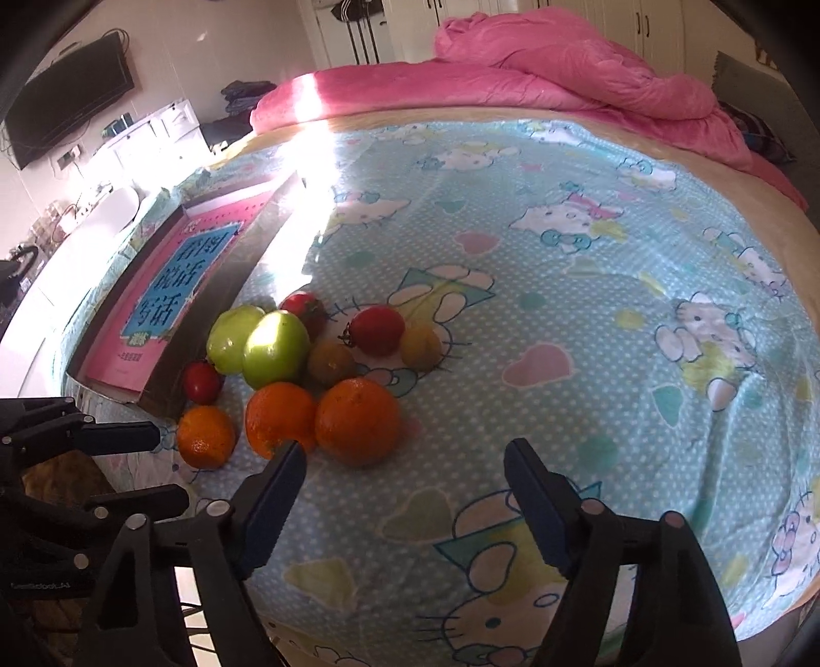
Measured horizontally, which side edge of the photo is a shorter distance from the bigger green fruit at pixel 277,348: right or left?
left
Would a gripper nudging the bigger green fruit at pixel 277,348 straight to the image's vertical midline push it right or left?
right
